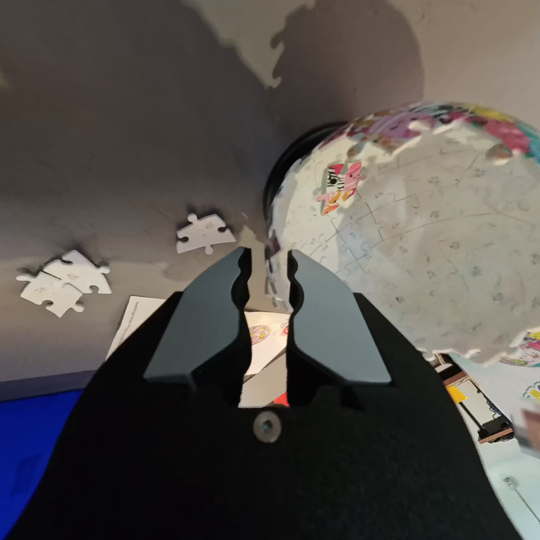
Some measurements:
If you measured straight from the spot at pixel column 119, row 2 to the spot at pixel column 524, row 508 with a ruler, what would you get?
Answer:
667.0cm
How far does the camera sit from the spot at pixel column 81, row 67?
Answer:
8.8cm
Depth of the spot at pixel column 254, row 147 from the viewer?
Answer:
12.9cm
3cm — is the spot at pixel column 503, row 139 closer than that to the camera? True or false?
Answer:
False
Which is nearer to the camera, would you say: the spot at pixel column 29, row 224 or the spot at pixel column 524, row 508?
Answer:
The spot at pixel column 29, row 224
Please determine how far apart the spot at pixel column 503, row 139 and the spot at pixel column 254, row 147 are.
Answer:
10.4cm
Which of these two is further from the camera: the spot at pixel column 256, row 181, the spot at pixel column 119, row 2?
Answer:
The spot at pixel column 256, row 181
